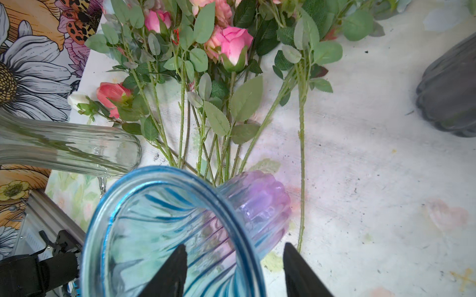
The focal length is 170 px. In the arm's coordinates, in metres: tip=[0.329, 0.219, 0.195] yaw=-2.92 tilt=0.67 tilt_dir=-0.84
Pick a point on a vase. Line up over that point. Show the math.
Vase: at (90, 150)
Going straight down, the gripper lands at: (276, 201)
Error right in the image ≈ -0.311 m
Error up in the image ≈ 0.078 m
Image right, in the arm's axes = (cos(yaw), sin(yaw)) = (cos(-2.92), sin(-2.92)) = (-0.976, -0.220)
Image up, in the arm's axes = (-sin(yaw), cos(yaw)) = (0.220, -0.976)
Move = error right × image right + error up × image up = -0.311 × (-0.976, -0.220) + 0.078 × (0.220, -0.976) = (0.321, -0.008) m
Target = tip + move = (0.329, 0.219) + (0.321, -0.008) = (0.650, 0.211) m
Length of the move = √(0.321² + (-0.008)²) = 0.321 m
Lined up before the move (within 0.02 m)? 0.321 ≥ 0.02, so no
